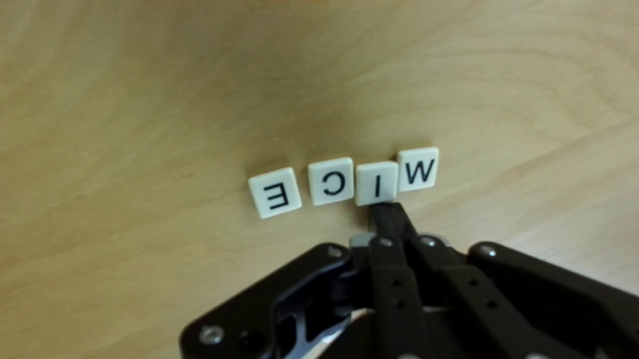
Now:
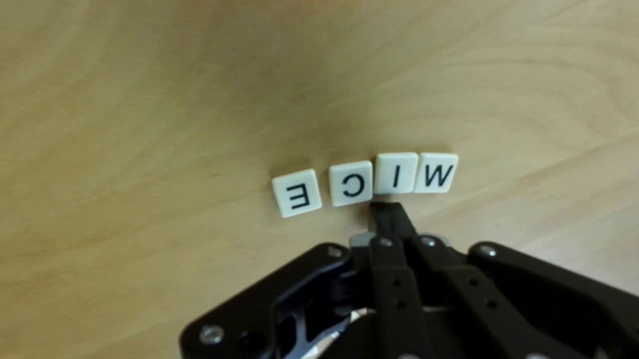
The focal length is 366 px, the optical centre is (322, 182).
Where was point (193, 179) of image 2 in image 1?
[165, 181]
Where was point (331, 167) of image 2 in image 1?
[310, 165]
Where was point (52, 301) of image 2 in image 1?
[19, 313]
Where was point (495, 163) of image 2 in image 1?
[480, 157]
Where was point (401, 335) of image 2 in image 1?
on the gripper
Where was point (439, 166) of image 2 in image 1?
[421, 162]
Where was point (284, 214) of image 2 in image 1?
[263, 215]
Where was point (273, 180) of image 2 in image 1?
[250, 180]
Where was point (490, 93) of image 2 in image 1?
[472, 85]
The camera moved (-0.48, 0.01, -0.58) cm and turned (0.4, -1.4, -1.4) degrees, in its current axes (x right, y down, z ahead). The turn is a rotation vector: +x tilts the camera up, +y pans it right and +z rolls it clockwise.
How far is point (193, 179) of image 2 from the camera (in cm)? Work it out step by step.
Match in image 1: (165, 181)
Lens distortion: small
Without the rotation = (165, 181) rotated by (-0.4, 1.4, 1.4) degrees = (176, 180)
Shift in x = 176 − 193 = -17 px
Pixels from centre = 176 − 322 = -146 px
Depth = (focal length × move right − pixels from centre × move ahead) ÷ shift = (366 × (-0.48) − (-146) × (-0.58)) ÷ (-17) = (-175.68 − 84.68) ÷ (-17) = -260.36 ÷ (-17) = 15.3 cm
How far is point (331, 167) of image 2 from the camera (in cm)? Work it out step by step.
Match in image 1: (310, 165)
Lens distortion: small
Without the rotation = (310, 165) rotated by (-0.4, 1.4, 1.4) degrees = (319, 167)
Shift in x = 319 − 331 = -12 px
Pixels from centre = 319 − 322 = -3 px
Depth = (focal length × move right − pixels from centre × move ahead) ÷ shift = (366 × (-0.48) − (-3) × (-0.58)) ÷ (-12) = (-175.68 − 1.74) ÷ (-12) = -177.42 ÷ (-12) = 14.8 cm
